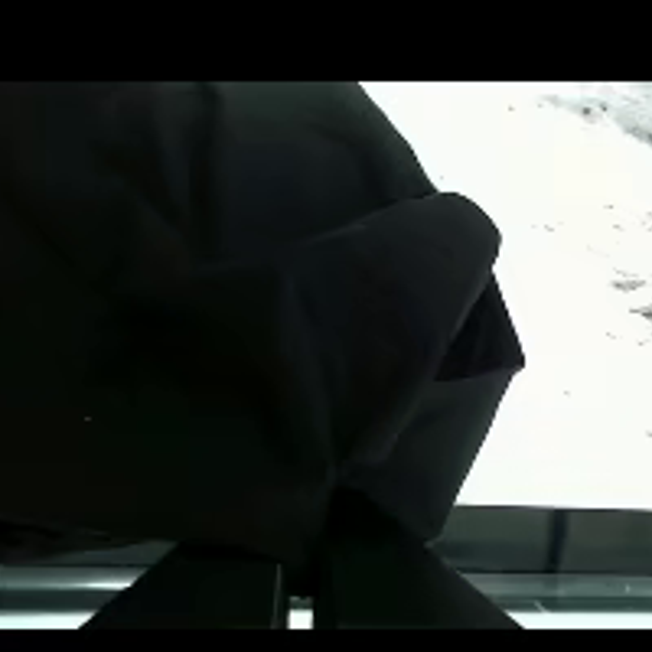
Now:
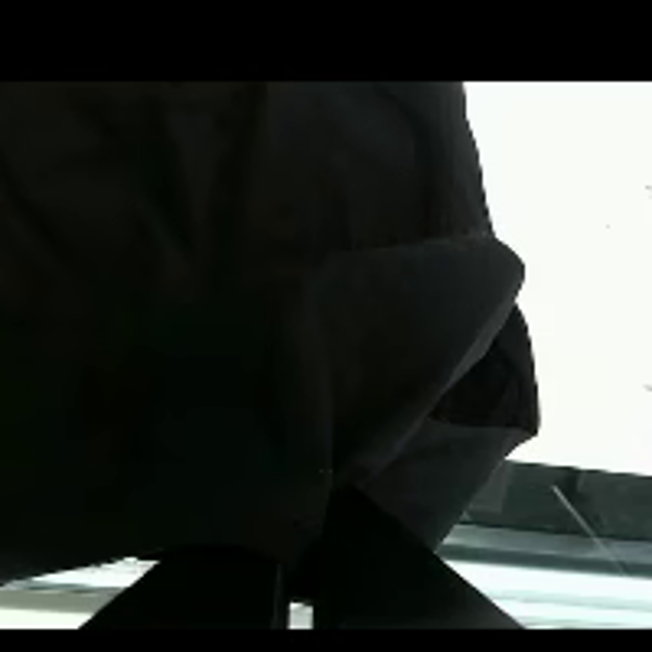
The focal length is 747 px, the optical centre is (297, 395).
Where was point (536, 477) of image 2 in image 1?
[491, 516]
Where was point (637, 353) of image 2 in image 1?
[561, 391]
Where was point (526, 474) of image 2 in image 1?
[482, 514]
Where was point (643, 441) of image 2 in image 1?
[582, 473]
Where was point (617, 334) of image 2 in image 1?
[541, 375]
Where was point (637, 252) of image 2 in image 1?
[544, 302]
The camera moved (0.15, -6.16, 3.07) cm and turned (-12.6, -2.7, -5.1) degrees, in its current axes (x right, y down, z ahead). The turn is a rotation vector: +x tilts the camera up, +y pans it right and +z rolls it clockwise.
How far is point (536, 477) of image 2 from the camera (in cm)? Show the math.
Match in image 1: (491, 516)
Lens distortion: small
Without the rotation = (491, 516) rotated by (12.6, 2.7, 5.1) degrees = (522, 370)
Disparity in y = 370 − 477 = -107 px
Pixels from centre = 370 − 395 = -25 px
Depth = (focal length × move down − pixels from centre × move ahead) ÷ disparity = (747 × (-6.16) − (-25) × 3.07) ÷ (-107) = (-4601.52 − (-76.75)) ÷ (-107) = -4524.77 ÷ (-107) = 42.3 cm
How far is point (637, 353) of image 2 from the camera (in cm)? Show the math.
Match in image 1: (561, 391)
Lens distortion: small
Without the rotation = (561, 391) rotated by (12.6, 2.7, 5.1) degrees = (615, 249)
Disparity in y = 249 − 353 = -104 px
Pixels from centre = 249 − 395 = -146 px
Depth = (focal length × move down − pixels from centre × move ahead) ÷ disparity = (747 × (-6.16) − (-146) × 3.07) ÷ (-104) = (-4601.52 − (-448.22)) ÷ (-104) = -4153.3 ÷ (-104) = 39.9 cm
